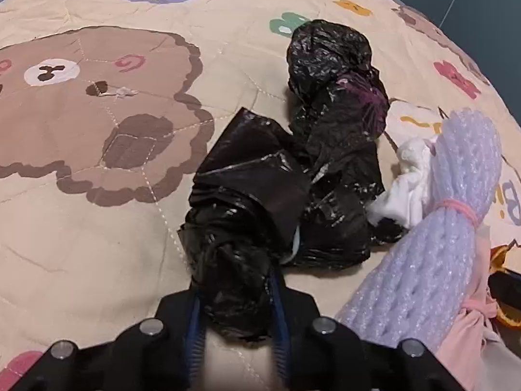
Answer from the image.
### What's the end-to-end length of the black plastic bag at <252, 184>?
Around 7.7 centimeters.

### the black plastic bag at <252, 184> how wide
Around 3.9 centimeters.

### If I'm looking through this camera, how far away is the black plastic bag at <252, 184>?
Around 10.4 centimeters.

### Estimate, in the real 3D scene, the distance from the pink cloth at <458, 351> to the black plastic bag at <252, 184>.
Around 11.5 centimeters.

